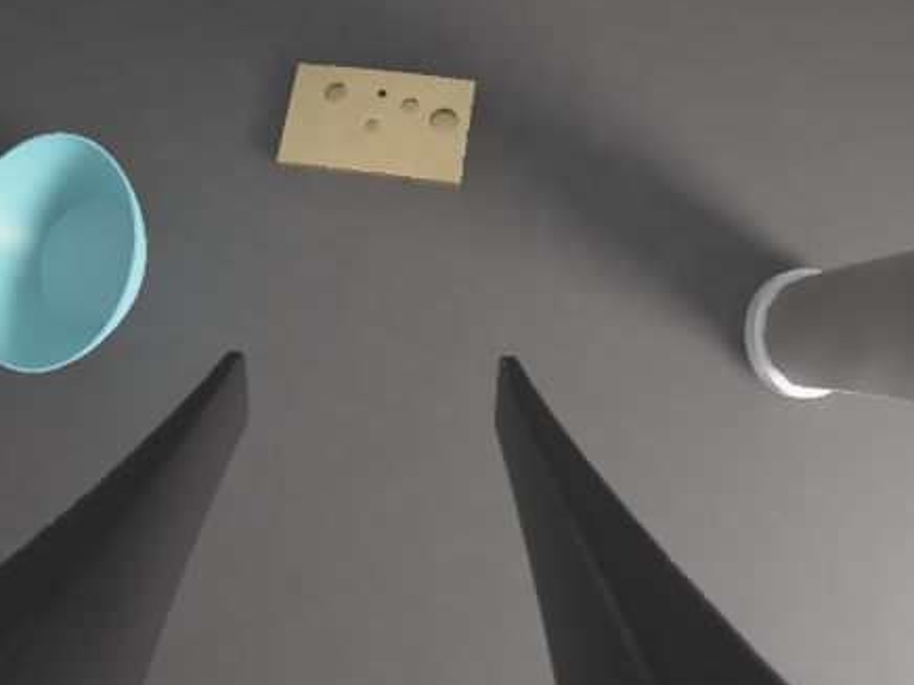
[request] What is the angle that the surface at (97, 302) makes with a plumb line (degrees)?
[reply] 90
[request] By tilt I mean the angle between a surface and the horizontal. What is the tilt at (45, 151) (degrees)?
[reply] 71
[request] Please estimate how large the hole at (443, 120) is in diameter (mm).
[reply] 20
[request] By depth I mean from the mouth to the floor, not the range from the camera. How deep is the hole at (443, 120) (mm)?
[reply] 9
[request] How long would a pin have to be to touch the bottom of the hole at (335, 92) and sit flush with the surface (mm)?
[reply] 8
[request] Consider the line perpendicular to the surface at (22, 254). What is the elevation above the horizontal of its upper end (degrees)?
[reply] 29
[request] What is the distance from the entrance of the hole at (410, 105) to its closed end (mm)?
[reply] 6
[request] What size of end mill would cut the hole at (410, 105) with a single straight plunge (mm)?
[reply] 12
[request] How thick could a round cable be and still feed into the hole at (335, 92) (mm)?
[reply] 16
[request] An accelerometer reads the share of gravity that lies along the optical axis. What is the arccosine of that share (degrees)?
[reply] 2
